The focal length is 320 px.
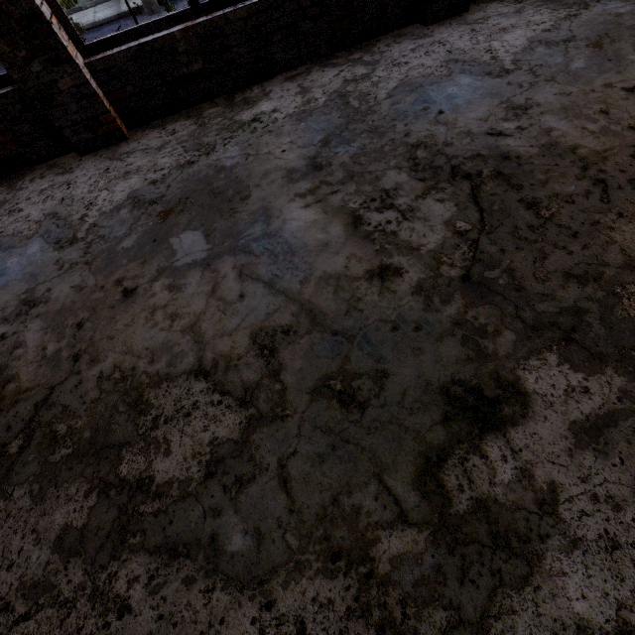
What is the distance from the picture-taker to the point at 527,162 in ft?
8.10

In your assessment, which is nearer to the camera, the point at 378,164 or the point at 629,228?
the point at 629,228

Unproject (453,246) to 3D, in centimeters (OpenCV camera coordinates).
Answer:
(93, -49, 217)

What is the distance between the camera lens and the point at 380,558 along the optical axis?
1.38m

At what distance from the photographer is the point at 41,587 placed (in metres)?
1.54

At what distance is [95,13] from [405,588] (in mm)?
18705

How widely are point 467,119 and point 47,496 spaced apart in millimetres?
4141

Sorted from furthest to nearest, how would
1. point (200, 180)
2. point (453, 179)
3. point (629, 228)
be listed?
1. point (200, 180)
2. point (453, 179)
3. point (629, 228)

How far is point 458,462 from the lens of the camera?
152 cm

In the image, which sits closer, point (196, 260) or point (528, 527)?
point (528, 527)

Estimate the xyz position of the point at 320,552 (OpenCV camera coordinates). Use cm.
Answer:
(2, 106, 143)

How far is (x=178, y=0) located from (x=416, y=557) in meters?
16.3

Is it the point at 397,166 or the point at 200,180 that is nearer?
the point at 397,166

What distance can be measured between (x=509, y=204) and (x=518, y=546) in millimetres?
2076

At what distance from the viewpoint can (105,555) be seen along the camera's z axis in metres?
1.57

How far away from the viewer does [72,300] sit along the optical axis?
2.53 m

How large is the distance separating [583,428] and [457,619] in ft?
3.30

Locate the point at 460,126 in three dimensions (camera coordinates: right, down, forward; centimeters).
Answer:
(128, -171, 284)

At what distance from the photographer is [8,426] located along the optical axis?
2.03 m

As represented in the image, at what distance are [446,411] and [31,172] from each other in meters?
5.07

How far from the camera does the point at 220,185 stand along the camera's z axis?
299 centimetres

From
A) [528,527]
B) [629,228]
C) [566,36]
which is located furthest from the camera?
[566,36]

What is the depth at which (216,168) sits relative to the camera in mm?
3143
